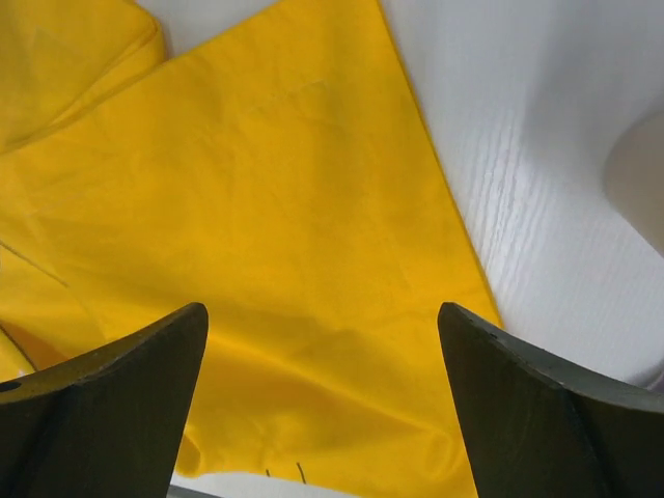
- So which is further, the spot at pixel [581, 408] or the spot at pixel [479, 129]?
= spot at pixel [479, 129]
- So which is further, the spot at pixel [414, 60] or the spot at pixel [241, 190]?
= spot at pixel [241, 190]
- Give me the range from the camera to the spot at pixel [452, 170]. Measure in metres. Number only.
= 0.224
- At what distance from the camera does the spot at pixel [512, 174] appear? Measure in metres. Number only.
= 0.219
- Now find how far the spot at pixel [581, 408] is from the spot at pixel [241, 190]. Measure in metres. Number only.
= 0.215
